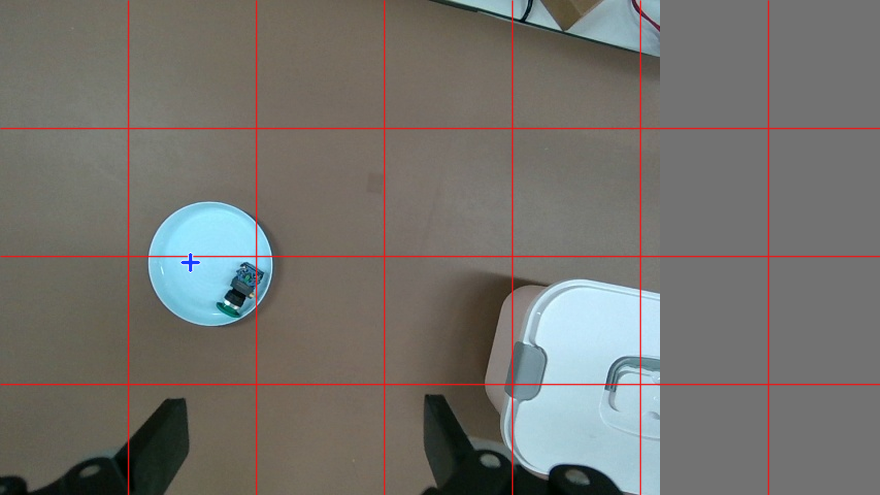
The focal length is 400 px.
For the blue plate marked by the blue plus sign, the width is 7.2in.
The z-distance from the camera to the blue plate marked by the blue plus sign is 23.8in.
